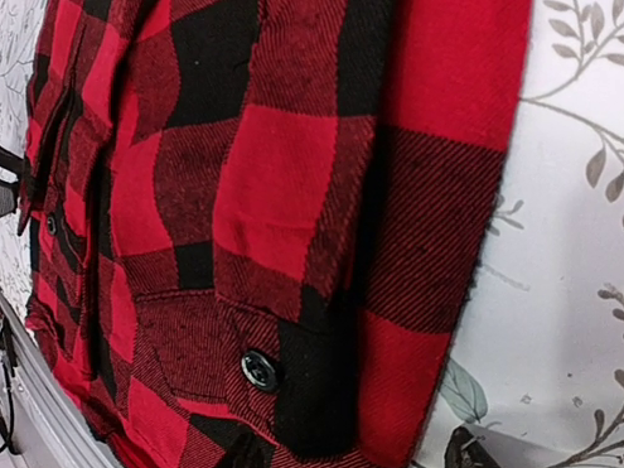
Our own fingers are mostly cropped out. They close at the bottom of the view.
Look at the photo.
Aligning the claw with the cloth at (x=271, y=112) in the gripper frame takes 1.8 cm to the left and 7.1 cm up.
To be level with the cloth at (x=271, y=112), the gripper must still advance 3.2 cm.
